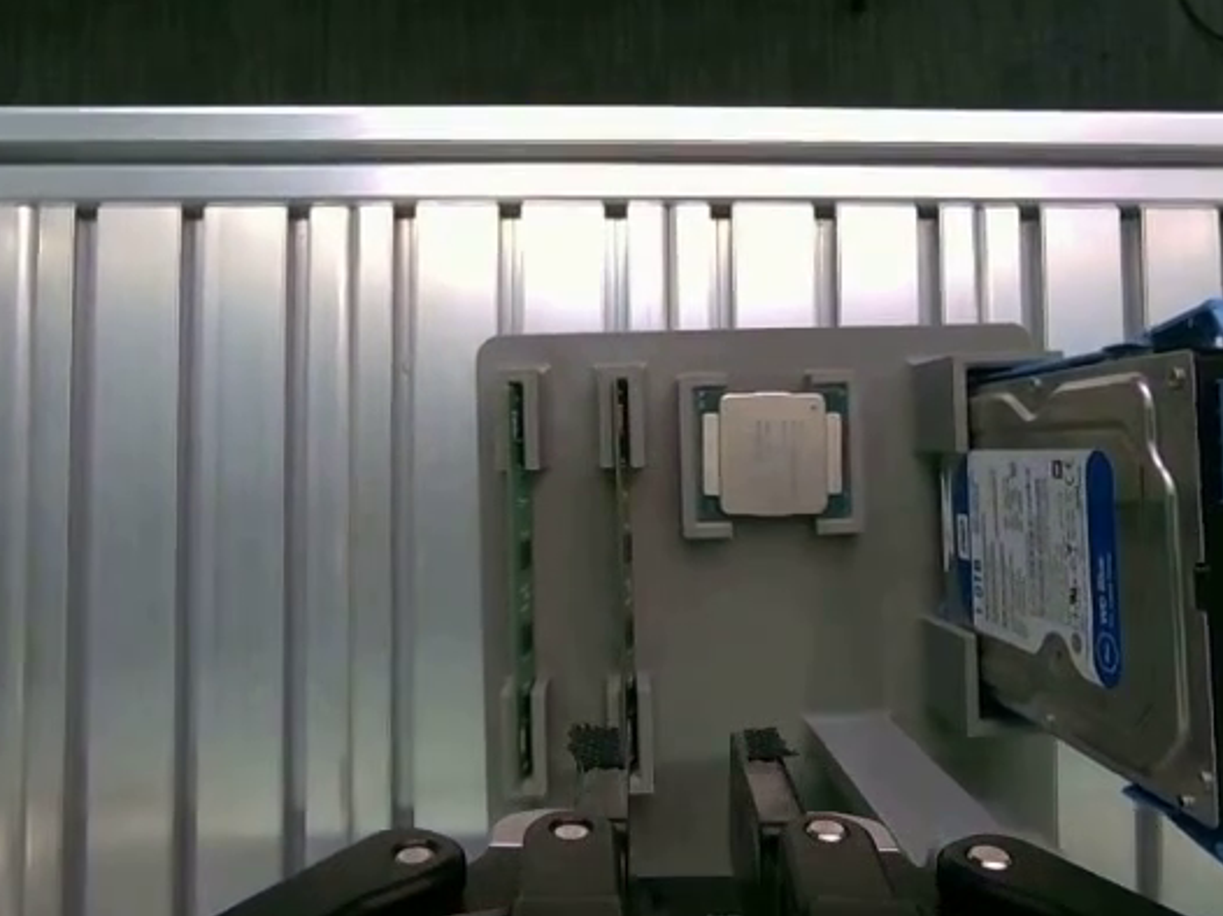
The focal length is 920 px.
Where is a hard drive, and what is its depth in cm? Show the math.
Location: (1126, 577)
Opposite edges: (1127, 355), (1132, 783)
Size in the image = √((1132 - 1127)² + (783 - 355)²) = 428 px
Actual size ≈ 10.2 cm
Distance from the camera = focal length × actual size / size in the image = 920 × 10.2 / 428 = 21.9 cm
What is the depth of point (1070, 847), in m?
0.34
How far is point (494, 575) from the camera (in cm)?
33.3
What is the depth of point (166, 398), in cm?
33.7
